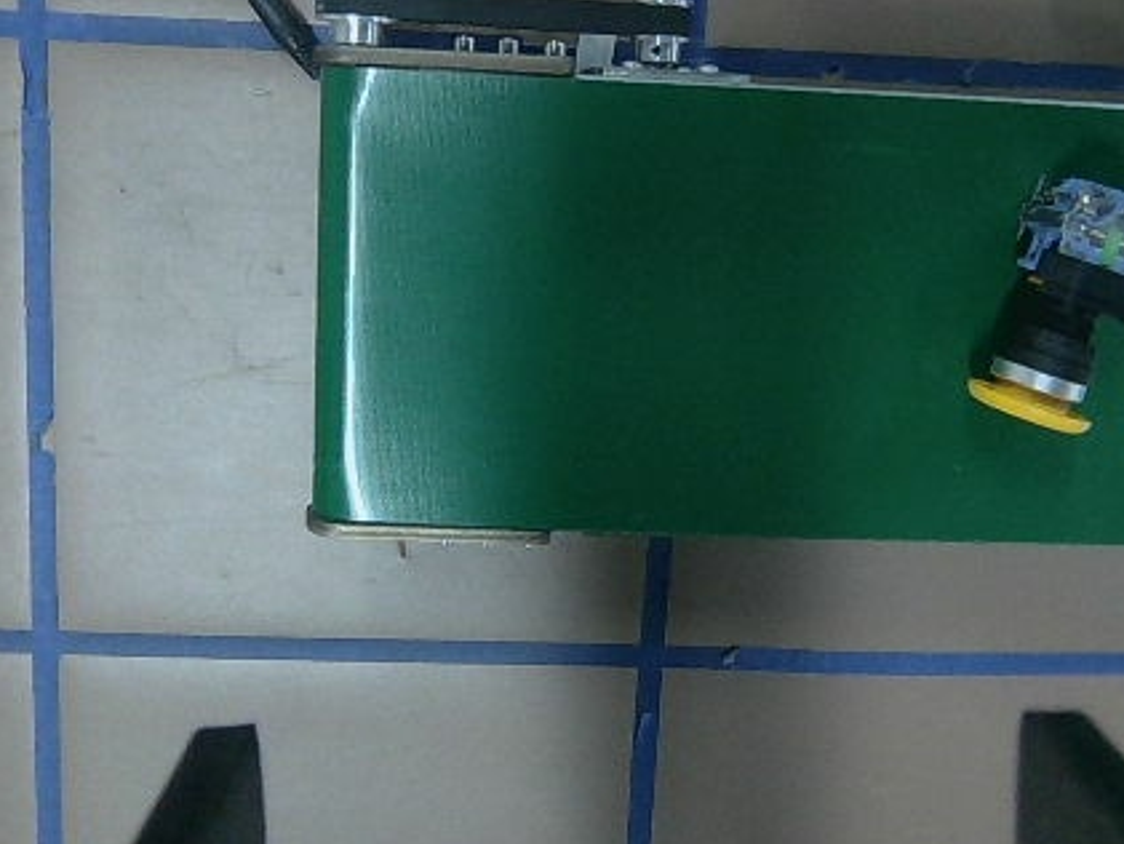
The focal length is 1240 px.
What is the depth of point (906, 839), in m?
0.522
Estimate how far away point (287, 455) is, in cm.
47.7
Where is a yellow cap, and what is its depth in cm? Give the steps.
Pixel: (1002, 396)
Edges: (967, 383), (1088, 426)
Size in pixels = sqrt((1088 - 967)^2 + (426 - 383)^2) = 128 px
Actual size: about 4.0 cm
Distance from the camera = focal length * actual size / size in pixels = 1240 * 4.0 / 128 = 38.8 cm
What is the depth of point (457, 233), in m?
0.392
